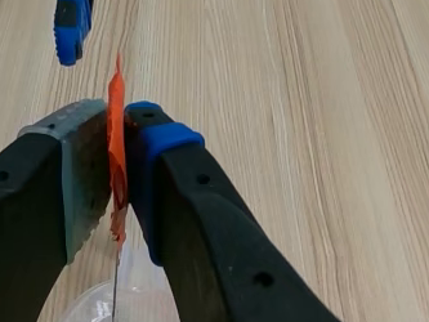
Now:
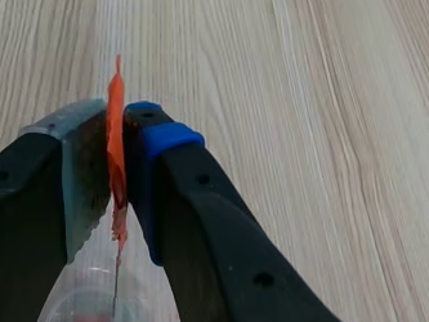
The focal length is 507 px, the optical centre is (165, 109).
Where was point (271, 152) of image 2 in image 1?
hidden
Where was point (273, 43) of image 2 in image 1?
[271, 152]
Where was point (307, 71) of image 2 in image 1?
[297, 176]
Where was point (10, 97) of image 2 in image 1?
hidden
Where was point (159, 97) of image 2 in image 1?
hidden
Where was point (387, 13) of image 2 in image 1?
[369, 123]
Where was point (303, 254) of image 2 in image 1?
out of view
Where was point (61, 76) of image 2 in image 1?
hidden
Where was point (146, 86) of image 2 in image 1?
hidden
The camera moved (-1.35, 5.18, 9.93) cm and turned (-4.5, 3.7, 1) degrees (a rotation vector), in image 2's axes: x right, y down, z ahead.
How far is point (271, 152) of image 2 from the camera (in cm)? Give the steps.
Match in image 1: hidden, so can't triangulate
Depth by eye ≈ 33.1 cm
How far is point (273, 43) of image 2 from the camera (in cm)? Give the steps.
Match in image 1: (271, 152)
Lens distortion: small
Corrected for the turn = (271, 152) rotated by (4.5, -3.7, -1) degrees = (237, 110)
Disparity in y = 110 - 43 = 67 px
Pixels from centre = 110 - 109 = 1 px
Depth = (focal length * move down - pixels from centre * move ahead) / disparity = (507 * 5.18 - 1 * 9.93) / 67 = (2626.26 - 9.93) / 67 = 2616.33 / 67 = 39.0 cm
